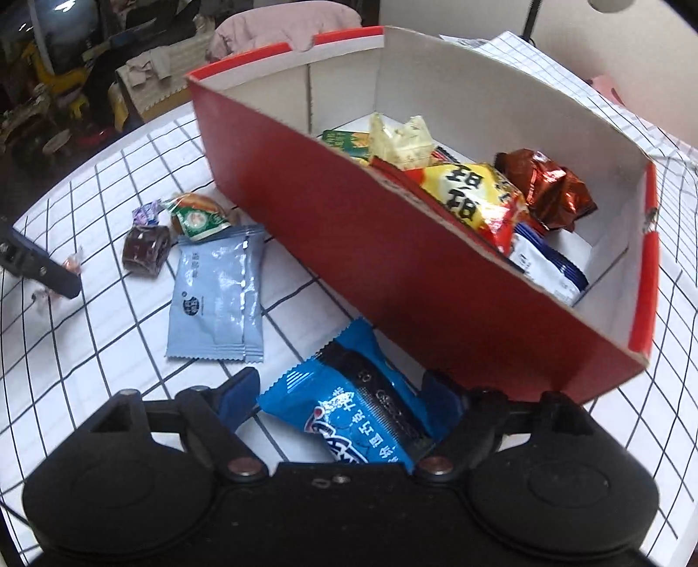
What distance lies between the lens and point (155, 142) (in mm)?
303

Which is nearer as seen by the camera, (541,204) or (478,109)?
(541,204)

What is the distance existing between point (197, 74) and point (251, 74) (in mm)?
45

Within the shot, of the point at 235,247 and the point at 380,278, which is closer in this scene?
the point at 380,278

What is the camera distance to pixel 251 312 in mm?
182

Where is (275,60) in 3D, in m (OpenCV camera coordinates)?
(-0.053, -0.183, 0.198)

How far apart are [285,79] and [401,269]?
0.204m

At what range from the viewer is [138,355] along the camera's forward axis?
0.575ft

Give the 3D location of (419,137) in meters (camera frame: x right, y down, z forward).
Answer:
(0.059, -0.125, 0.227)

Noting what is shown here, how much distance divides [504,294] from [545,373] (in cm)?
3.8

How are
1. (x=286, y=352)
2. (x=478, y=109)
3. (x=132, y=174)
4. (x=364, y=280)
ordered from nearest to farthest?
1. (x=364, y=280)
2. (x=286, y=352)
3. (x=478, y=109)
4. (x=132, y=174)

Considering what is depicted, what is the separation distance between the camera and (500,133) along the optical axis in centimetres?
24.4

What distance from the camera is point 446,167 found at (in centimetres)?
17.3

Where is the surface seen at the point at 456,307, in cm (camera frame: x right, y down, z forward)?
(4.1, 0.4, 11.3)

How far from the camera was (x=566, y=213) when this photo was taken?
7.55 inches

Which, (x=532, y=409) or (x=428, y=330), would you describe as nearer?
(x=532, y=409)

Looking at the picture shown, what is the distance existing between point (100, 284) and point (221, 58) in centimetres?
101.8

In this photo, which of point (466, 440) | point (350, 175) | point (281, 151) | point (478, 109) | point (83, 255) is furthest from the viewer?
point (478, 109)

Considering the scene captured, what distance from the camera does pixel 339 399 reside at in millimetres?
133

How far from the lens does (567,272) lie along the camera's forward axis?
17.7cm

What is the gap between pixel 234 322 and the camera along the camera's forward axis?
17.7 cm

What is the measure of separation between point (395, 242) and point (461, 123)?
0.760 feet

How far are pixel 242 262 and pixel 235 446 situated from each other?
0.144 m
